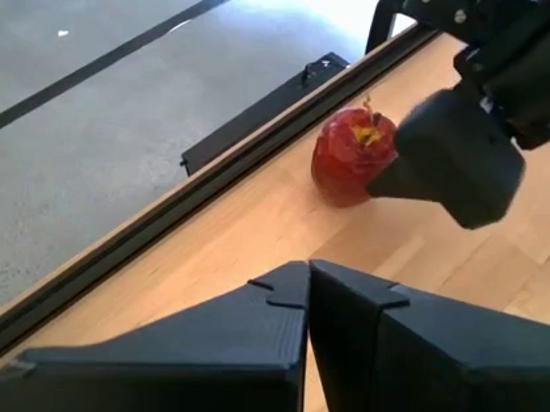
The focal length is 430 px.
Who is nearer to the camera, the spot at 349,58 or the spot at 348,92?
It looks like the spot at 348,92 is nearer.
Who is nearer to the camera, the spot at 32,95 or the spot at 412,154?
It looks like the spot at 412,154 is nearer.
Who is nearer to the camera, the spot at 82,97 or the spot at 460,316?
It looks like the spot at 460,316 is nearer.
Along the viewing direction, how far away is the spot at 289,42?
Around 5.9ft.
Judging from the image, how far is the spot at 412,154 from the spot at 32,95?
I'd say 5.8ft.
